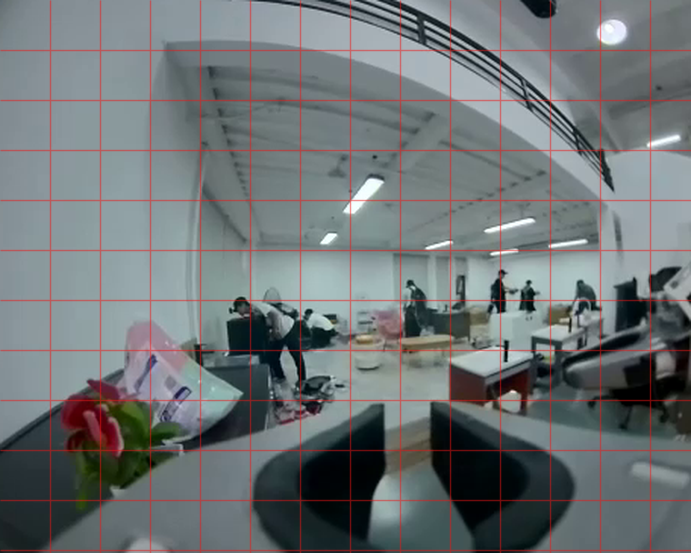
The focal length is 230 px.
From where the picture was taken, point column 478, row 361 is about 4.8 ft away.
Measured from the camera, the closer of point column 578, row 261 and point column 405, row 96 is point column 405, row 96.
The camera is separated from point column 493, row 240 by 14.4 ft.
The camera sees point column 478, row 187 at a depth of 9.7 ft.
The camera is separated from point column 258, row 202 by 13.0 ft.
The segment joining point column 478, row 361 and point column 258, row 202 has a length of 13.3 ft.
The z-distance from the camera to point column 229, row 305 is 12.5 ft.
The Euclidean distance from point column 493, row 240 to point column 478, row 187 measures 6.6 ft.
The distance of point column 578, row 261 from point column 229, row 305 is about 24.3 ft.
